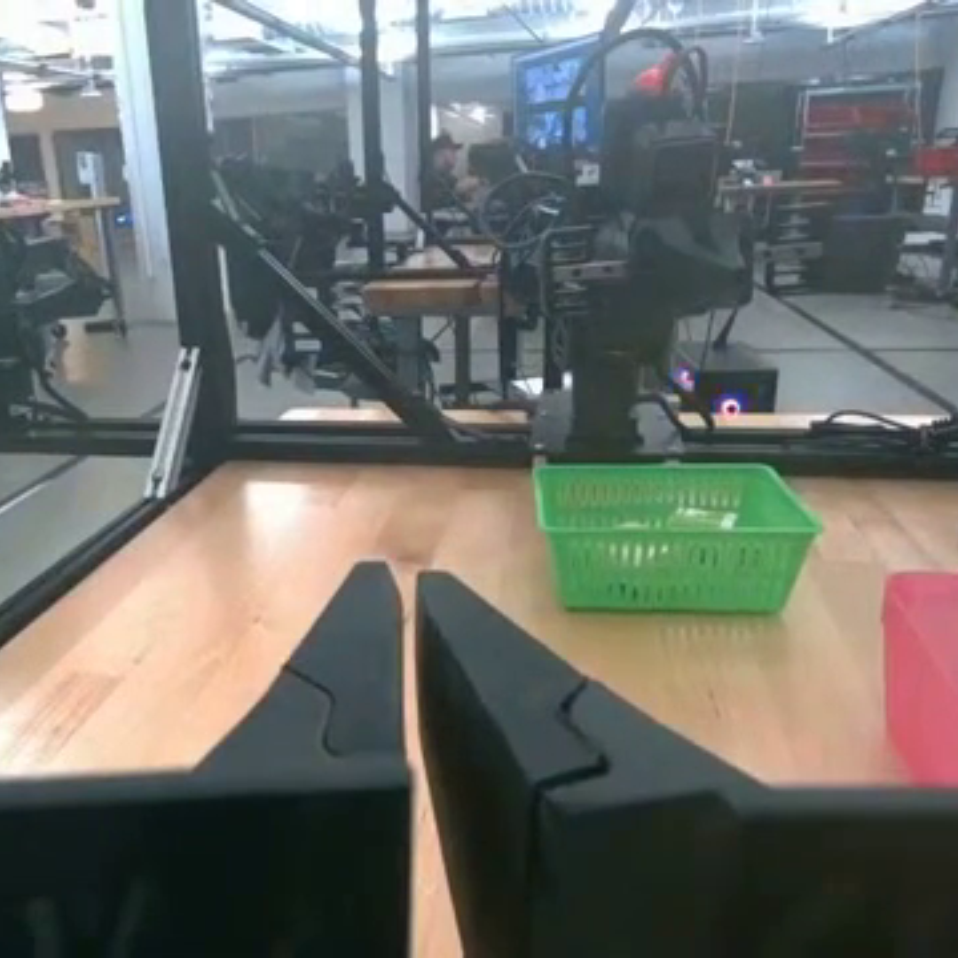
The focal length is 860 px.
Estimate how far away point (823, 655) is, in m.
0.45
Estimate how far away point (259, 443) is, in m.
0.82
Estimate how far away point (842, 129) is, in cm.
413.4
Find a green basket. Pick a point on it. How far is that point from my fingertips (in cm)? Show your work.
Where the fingertips would meet: at (436, 618), depth ≈ 10.9 cm
Green basket: at (677, 536), depth ≈ 47.5 cm
Ahead = object depth - fingertip depth = 47.5 - 10.9 = 36.6 cm
Right of the fingertips ≈ 16.9 cm
Down from the fingertips ≈ 1.7 cm
Straight-line distance = sqrt(ahead^2 + right^2 + down^2) = sqrt(36.6^2 + 16.9^2 + 1.7^2) = 40.3 cm
